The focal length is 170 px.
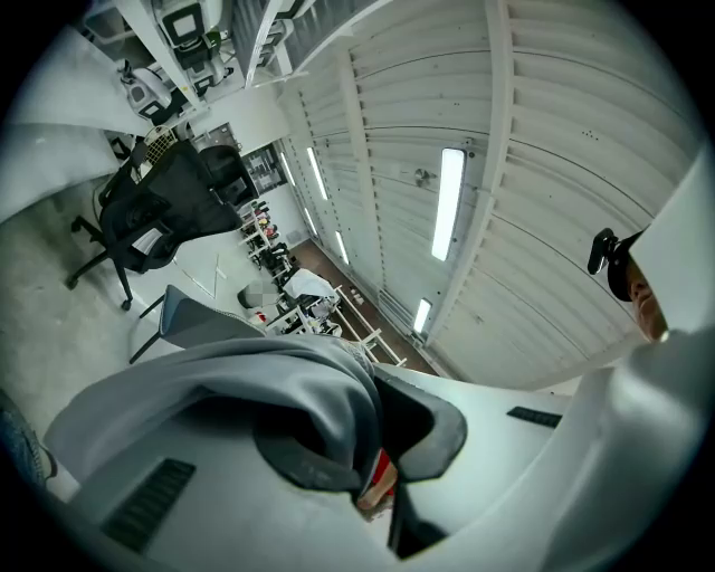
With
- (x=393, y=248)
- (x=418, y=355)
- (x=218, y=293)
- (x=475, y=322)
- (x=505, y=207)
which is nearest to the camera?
(x=505, y=207)

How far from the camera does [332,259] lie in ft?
20.11

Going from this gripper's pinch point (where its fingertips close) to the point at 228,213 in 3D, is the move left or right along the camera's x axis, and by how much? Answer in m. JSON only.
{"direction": "left", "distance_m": 0.658}

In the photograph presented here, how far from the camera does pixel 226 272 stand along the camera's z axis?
2.58 metres

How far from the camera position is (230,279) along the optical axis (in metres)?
2.61

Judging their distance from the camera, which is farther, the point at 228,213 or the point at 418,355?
the point at 418,355

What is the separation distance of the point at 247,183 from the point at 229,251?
11.561 feet

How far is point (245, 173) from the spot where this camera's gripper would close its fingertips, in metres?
0.87

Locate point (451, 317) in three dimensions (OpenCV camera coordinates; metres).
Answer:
(1.852, 0.670, 2.992)

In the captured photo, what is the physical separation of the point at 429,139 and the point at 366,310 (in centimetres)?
468.2

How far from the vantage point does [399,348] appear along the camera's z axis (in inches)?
183.53

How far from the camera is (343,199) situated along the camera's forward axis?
13.529 feet

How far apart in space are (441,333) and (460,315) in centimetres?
108.2

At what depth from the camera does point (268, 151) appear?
4.03 metres

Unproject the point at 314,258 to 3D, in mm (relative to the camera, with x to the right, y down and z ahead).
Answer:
(-1608, -953, 6347)

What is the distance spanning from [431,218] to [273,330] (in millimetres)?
3530

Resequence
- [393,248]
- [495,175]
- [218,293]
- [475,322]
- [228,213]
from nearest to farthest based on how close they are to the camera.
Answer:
[228,213]
[495,175]
[218,293]
[475,322]
[393,248]

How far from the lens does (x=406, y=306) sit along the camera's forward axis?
4594mm

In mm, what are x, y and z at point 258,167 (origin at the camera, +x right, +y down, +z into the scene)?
(-2991, -3572, 4152)

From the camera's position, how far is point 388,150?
6.751 ft

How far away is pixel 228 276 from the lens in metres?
2.59

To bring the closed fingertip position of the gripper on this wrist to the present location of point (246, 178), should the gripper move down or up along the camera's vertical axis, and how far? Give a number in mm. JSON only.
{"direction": "up", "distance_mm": 523}

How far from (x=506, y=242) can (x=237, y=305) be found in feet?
12.18

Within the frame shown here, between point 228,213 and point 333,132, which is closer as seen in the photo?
point 228,213

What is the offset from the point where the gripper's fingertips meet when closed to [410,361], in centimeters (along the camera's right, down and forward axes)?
(152.0, 215.3, 429.0)

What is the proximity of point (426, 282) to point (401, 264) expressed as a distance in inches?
27.55

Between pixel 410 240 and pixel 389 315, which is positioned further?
pixel 389 315
